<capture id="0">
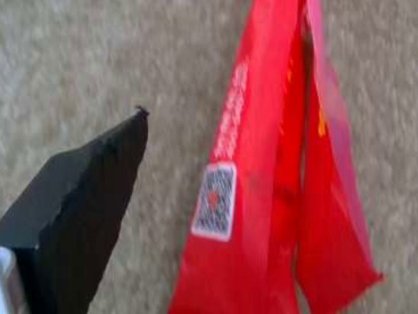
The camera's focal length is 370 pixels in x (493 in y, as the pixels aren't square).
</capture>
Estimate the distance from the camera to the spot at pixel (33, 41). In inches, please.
7.7

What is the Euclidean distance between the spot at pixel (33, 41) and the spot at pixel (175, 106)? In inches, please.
3.0

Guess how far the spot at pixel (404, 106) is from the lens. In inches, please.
7.2

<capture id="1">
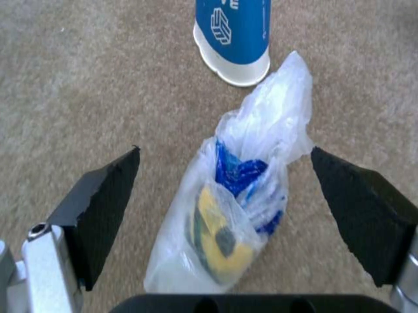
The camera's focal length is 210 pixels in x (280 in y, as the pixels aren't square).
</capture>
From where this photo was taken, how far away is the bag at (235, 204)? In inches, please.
5.2

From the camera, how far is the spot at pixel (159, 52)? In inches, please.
10.3

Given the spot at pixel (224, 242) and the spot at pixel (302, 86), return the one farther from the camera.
spot at pixel (302, 86)

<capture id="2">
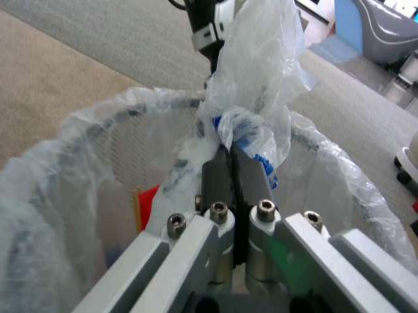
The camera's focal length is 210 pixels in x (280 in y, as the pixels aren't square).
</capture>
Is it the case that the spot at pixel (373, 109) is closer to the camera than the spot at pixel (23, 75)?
No

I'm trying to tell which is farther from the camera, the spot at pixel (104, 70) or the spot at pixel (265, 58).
spot at pixel (104, 70)

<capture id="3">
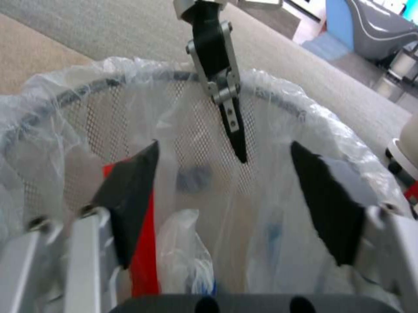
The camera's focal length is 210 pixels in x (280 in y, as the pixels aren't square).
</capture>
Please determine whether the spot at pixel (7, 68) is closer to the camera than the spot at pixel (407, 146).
Yes

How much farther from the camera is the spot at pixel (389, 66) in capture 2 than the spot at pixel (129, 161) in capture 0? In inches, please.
160.2

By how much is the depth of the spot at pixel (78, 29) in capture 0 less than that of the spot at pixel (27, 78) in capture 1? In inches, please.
1.8

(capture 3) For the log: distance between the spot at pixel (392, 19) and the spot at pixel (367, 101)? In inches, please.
103.6

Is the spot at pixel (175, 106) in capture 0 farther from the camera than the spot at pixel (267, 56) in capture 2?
Yes

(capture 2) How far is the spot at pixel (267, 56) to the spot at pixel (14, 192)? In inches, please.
6.9

